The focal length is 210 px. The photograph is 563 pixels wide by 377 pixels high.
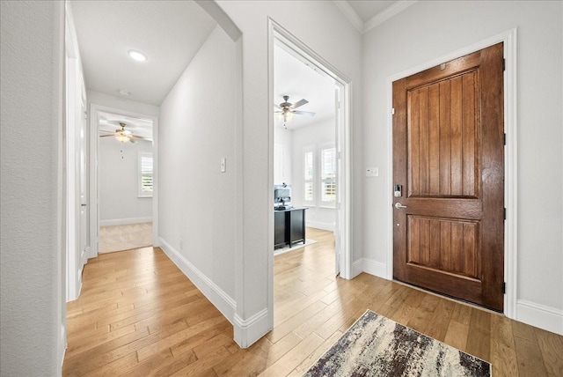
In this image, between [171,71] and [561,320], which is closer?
[561,320]

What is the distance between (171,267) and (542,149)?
4.07 m

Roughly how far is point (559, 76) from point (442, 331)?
6.80 ft

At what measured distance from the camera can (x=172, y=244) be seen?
3.29 m

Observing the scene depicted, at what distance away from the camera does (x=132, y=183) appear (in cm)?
692

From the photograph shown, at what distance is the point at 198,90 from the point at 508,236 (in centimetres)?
331

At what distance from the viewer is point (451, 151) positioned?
6.67 feet

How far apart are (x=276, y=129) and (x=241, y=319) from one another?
5.43 metres

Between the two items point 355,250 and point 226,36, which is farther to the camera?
point 355,250

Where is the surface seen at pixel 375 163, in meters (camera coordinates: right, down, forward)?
(1.13, -0.30, 2.58)

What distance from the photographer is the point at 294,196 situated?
6.57 meters

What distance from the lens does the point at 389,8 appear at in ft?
7.95

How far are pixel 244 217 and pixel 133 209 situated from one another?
7112mm

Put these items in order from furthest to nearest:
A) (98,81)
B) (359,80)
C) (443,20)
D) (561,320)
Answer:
(98,81)
(359,80)
(443,20)
(561,320)

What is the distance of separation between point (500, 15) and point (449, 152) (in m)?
1.17

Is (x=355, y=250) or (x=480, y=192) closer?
(x=480, y=192)

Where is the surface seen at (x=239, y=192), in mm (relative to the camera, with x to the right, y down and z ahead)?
(-287, 27, 1464)

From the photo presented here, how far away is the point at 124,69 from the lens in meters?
2.86

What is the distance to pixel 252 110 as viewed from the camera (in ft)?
4.89

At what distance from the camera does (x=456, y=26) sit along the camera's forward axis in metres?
2.04

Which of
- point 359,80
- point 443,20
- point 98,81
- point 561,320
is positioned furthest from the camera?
point 98,81

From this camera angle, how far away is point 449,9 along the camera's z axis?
208 cm

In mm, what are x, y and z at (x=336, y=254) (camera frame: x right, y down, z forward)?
(679, 809, 2629)
